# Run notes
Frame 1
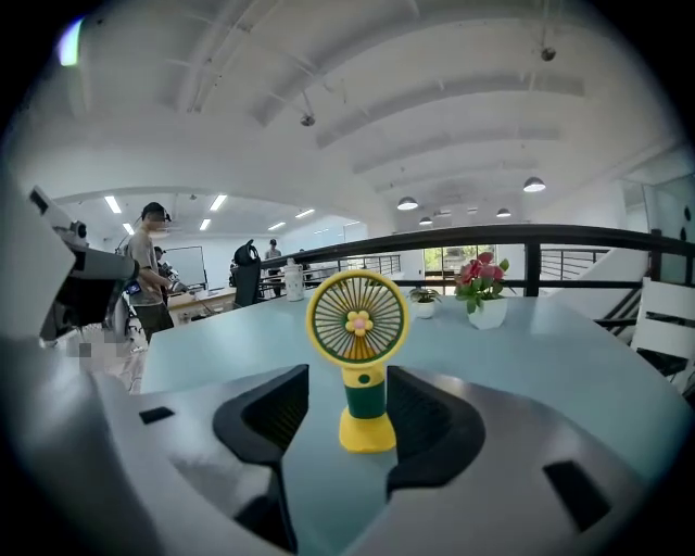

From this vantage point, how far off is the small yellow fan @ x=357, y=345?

127 mm.

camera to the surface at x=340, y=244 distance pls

959 mm.

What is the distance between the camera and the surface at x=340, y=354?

120 mm.

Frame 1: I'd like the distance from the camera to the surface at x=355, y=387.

123 mm.

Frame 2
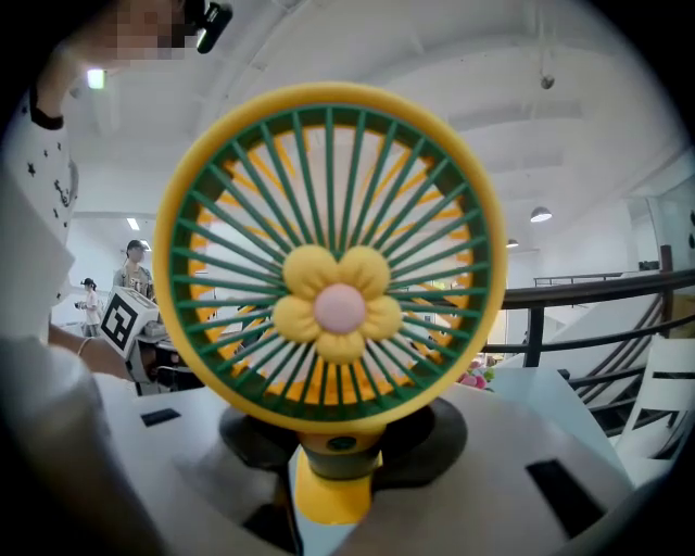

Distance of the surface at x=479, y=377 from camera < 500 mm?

Yes.

